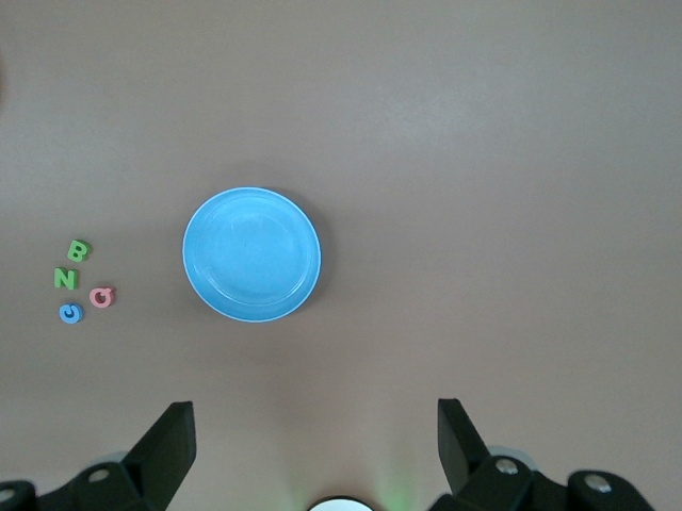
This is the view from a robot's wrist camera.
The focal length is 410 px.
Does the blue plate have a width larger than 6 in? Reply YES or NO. YES
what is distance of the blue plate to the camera about 23.9 in
